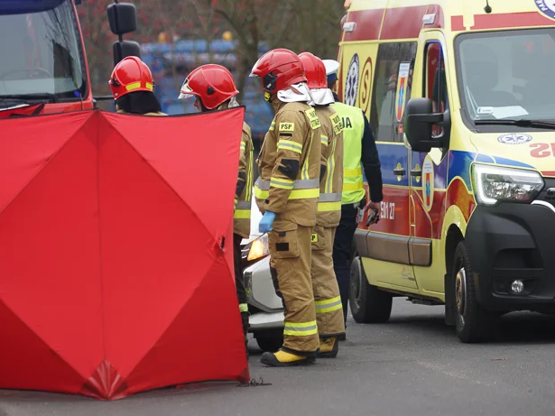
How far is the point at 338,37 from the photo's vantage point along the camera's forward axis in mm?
47963

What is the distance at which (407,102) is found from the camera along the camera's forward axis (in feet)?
73.0

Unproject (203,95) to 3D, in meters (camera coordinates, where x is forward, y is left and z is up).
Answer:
(18.32, 0.44, 0.68)

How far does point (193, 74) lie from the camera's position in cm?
1838

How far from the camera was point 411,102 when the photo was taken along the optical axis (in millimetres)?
20896

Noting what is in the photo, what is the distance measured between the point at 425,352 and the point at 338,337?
0.93 meters

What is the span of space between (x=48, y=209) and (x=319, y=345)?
11.7 feet

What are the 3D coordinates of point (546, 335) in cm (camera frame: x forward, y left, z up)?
(2220, -195, -92)

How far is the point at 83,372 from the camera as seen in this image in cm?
1510

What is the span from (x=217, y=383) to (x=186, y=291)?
0.95 m

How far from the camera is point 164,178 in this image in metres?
15.4

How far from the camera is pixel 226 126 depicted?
16.1m

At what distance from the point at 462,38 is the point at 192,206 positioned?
21.4ft

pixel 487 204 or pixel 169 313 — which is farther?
pixel 487 204

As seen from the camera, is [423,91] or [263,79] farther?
[423,91]

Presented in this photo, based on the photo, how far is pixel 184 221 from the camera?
1552 centimetres

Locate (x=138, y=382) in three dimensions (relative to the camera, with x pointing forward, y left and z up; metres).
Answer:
(15.26, 0.69, -0.87)

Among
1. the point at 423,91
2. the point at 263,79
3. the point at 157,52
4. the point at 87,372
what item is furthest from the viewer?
the point at 157,52

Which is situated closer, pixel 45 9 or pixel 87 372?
pixel 87 372

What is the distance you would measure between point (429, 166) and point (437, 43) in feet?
2.92

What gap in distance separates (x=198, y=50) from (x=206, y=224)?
36850 mm

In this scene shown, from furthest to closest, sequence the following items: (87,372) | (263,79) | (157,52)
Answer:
(157,52) → (263,79) → (87,372)

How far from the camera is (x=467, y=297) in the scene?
20707 millimetres
